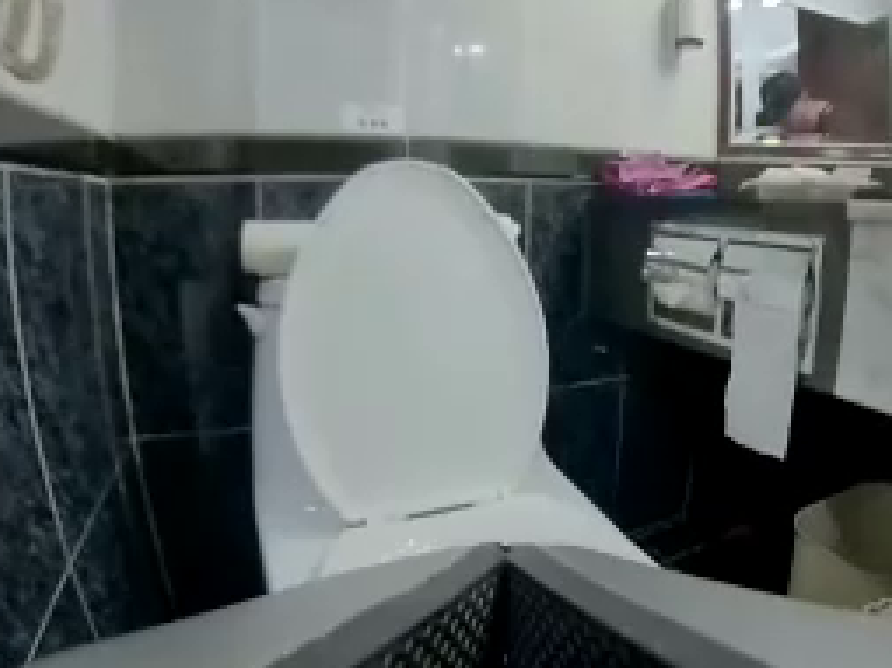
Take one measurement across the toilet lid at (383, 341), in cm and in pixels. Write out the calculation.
Physical size ~ 34.1 cm
Edge pixels: (282, 362), (539, 311)
Size in pixels = sqrt((539 - 282)**2 + (362 - 311)**2) = 262 px
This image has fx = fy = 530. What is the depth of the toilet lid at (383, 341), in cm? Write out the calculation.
Distance from the camera = focal length * physical size / size in pixels = 530 * 34.1 / 262 = 69.0 cm
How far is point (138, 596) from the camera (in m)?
0.612
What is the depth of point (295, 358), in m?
0.593
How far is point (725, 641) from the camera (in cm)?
6.6
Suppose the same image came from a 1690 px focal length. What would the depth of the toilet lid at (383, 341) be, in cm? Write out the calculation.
Distance from the camera = focal length * physical size / size in pixels = 1690 * 34.1 / 262 = 220.0 cm
